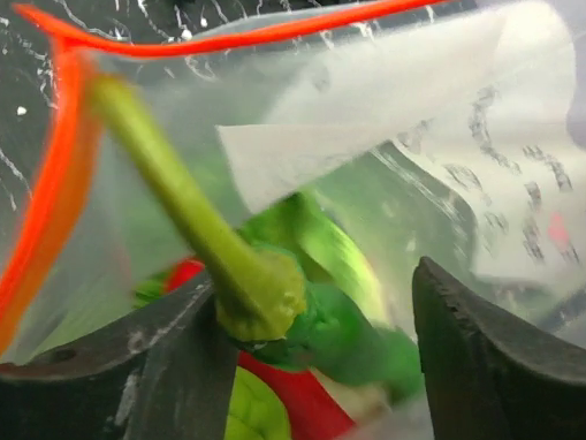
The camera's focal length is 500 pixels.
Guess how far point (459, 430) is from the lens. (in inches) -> 3.6 in
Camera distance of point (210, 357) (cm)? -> 11.2 cm
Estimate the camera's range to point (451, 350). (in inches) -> 3.8 in
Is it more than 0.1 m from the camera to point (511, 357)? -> No
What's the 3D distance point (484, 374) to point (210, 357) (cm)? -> 6.0 cm
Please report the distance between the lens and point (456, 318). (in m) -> 0.093 m
